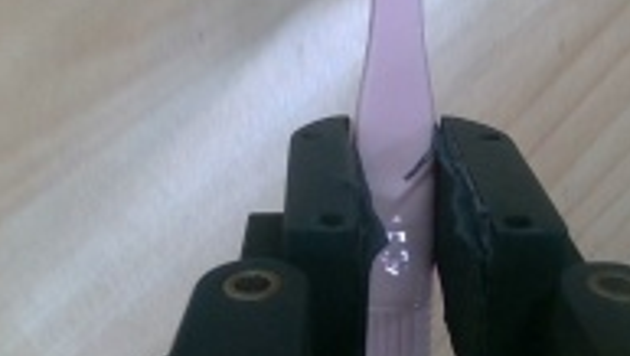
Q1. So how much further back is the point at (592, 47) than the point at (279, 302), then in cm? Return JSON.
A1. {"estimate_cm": 13.8}

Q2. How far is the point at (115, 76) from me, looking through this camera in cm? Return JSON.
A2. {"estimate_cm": 21.4}

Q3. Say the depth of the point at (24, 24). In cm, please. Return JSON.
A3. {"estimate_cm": 21.7}

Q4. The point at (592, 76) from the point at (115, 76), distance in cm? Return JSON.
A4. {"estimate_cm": 14.2}

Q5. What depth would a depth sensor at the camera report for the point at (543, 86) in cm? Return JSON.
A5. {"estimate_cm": 20.9}

